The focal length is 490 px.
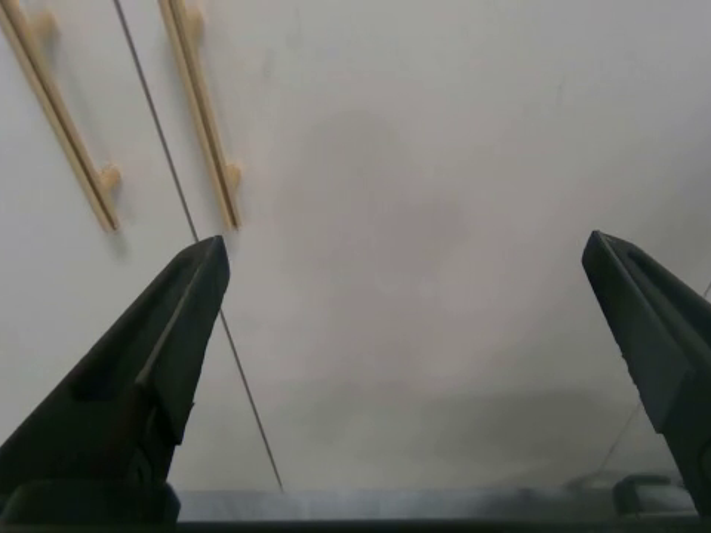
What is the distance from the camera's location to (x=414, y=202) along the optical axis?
0.31 meters

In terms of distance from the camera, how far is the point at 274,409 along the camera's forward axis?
495 mm

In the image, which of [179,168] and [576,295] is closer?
[179,168]

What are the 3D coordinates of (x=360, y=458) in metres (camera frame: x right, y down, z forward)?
(0.007, 0.233, 0.577)

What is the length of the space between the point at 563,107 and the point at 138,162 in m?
0.25

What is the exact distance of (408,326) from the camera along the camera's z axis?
402 millimetres

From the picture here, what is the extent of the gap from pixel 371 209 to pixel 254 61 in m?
0.12

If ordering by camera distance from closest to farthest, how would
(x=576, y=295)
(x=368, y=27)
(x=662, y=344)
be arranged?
(x=662, y=344) → (x=368, y=27) → (x=576, y=295)

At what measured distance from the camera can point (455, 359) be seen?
43.3cm

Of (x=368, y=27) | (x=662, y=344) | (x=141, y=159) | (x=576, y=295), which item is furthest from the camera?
(x=576, y=295)

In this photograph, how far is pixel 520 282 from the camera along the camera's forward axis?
364 mm

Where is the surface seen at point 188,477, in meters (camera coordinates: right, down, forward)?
(-0.211, 0.268, 0.609)

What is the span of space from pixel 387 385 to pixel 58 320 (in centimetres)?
29.2

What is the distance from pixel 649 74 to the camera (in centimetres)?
25.4

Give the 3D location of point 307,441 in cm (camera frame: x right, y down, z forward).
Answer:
(-5.4, 20.0, 54.5)

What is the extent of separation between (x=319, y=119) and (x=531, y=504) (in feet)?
2.21

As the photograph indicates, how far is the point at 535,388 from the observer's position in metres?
0.47

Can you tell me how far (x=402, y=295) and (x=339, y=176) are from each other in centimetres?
11.7

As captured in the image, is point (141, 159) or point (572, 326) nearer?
point (141, 159)

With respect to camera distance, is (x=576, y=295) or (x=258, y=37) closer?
(x=258, y=37)

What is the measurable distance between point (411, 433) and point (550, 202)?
32.5 centimetres

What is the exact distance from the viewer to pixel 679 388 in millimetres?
88

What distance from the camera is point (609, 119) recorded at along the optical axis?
0.893 ft
